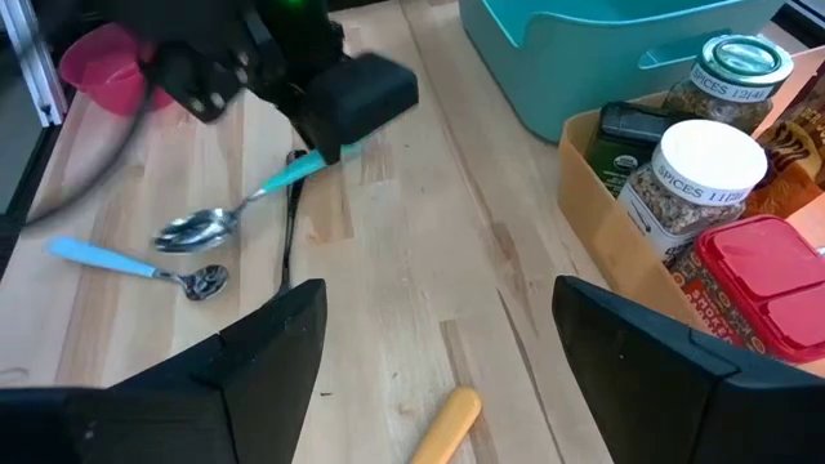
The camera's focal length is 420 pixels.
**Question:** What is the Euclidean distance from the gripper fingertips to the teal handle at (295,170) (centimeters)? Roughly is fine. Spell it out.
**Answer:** twenty-five centimetres

